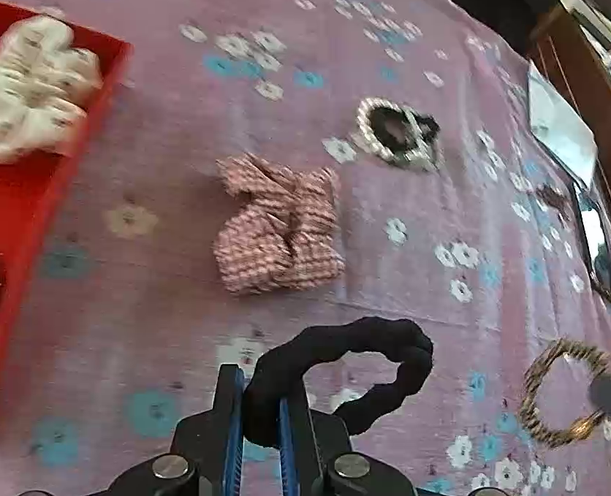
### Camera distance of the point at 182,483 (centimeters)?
That's 7.1 cm.

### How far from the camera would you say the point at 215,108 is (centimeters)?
28.9 cm, roughly.

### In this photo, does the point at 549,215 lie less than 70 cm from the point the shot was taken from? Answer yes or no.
yes

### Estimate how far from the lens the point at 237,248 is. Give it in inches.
Maybe 8.7 in.

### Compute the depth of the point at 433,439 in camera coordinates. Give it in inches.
9.9 in, roughly.

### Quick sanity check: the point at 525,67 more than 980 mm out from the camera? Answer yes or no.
no

